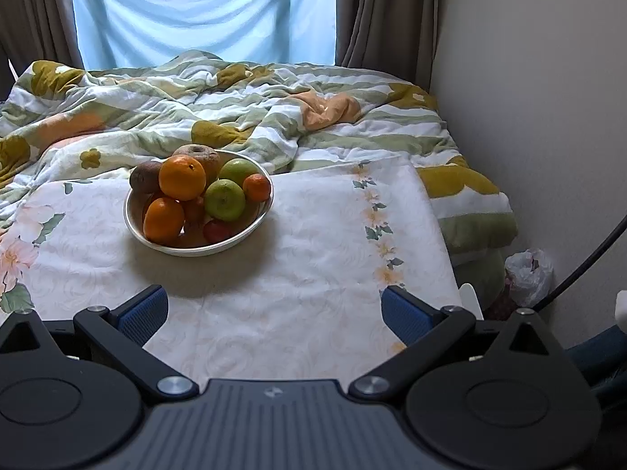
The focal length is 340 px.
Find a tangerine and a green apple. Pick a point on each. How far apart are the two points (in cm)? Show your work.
Tangerine: pixel (181, 179), depth ≈ 37.6 cm
Green apple: pixel (223, 195), depth ≈ 39.1 cm
Offset across the image ≈ 5.1 cm
Depth offset = 39.1 - 37.6 = 1.5 cm
Distance = √(offset across the image² + depth offset²) = √(5.1² + 1.5²) = 5.3 cm
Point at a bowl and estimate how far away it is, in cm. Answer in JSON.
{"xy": [253, 215], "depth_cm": 41.2}
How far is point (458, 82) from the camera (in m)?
1.056
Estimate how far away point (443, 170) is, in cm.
66.0
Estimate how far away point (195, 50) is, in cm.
135.4
